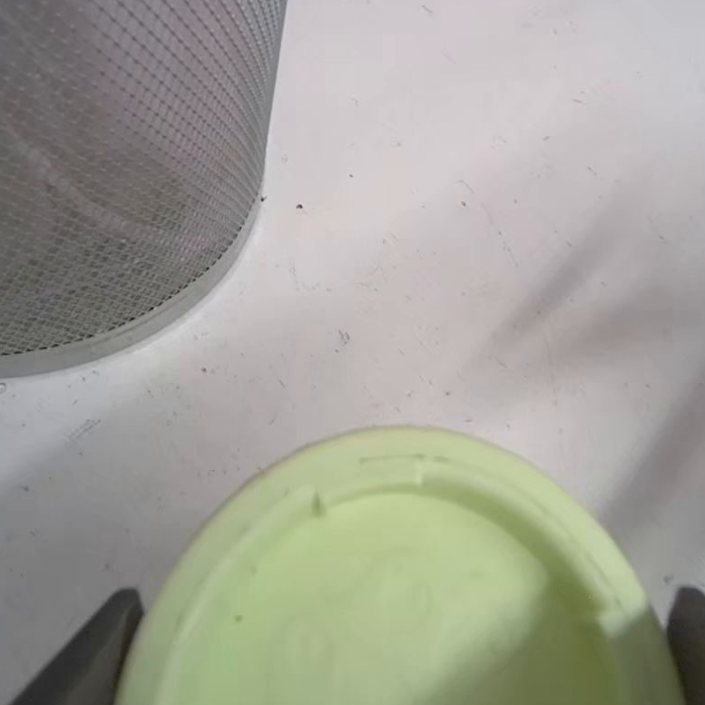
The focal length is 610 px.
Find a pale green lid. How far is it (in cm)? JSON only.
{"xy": [400, 613], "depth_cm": 10.1}
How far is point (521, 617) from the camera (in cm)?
10.1
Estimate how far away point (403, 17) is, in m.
0.360
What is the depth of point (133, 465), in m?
0.205
